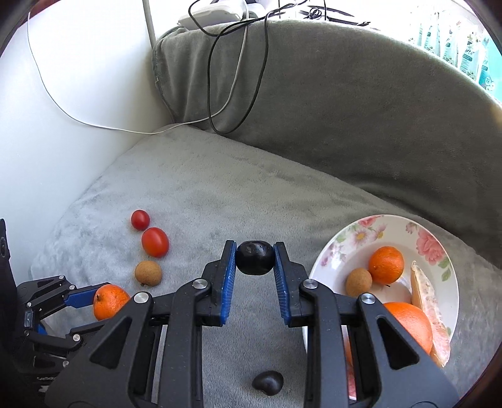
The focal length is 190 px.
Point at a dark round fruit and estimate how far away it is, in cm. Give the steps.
Location: (255, 257)
Endpoints: (255, 240), (255, 275)
Size in pixels = 275 - 240 = 35 px
True size ~ 2.1 cm
Depth = focal length * true size / size in pixels = 190 * 2.1 / 35 = 11.4 cm
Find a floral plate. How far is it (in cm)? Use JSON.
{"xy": [349, 249], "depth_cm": 15.6}
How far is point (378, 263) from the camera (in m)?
0.136
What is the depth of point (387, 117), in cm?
16.5
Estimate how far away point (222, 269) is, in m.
0.089
